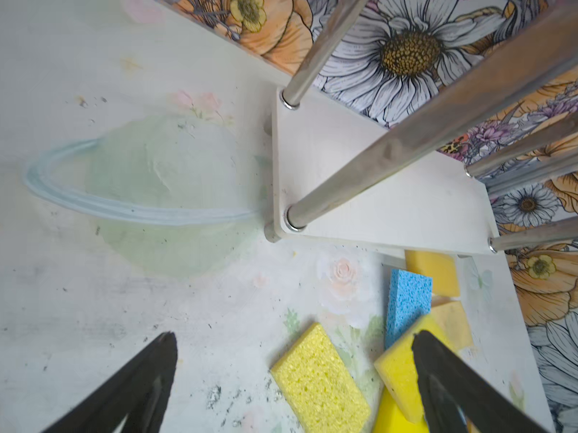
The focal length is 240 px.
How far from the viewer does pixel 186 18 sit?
0.371 m

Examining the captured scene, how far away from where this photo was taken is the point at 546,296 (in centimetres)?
62.0

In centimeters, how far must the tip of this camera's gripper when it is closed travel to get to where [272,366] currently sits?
21.6

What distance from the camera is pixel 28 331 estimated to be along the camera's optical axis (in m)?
0.204

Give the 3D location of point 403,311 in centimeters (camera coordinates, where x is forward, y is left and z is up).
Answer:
(36.3, -17.3, -13.3)

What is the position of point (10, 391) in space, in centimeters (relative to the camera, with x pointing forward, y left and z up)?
(19.1, 20.6, -12.2)

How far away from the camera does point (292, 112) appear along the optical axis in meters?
0.327

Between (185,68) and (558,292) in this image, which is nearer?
(185,68)

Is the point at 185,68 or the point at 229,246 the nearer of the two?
the point at 229,246

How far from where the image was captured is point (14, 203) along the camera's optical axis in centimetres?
22.2

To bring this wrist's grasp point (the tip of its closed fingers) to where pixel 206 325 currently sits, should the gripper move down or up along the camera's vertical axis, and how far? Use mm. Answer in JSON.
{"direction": "down", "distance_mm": 59}

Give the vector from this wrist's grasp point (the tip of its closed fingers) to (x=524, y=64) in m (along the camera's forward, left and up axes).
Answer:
(0.000, -0.096, 0.108)

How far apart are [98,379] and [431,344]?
0.857 ft

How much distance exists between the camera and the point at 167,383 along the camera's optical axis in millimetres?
90

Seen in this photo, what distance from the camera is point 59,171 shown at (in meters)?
0.244

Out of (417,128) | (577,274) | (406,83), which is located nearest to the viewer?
(417,128)

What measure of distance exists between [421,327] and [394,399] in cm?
9.9

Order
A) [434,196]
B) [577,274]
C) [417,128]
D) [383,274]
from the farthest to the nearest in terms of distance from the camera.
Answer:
1. [577,274]
2. [434,196]
3. [383,274]
4. [417,128]

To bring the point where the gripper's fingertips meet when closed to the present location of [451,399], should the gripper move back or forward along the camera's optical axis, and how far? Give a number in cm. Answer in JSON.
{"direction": "back", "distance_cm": 1.7}

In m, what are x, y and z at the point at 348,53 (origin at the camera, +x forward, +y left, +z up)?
(0.432, -0.110, 0.278)

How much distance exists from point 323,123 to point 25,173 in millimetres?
329

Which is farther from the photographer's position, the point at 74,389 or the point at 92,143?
the point at 92,143

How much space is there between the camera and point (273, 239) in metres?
0.320

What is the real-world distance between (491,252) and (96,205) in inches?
25.37

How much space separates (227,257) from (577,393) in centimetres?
84.4

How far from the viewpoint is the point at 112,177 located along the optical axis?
0.864ft

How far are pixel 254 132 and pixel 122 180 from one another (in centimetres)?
18.2
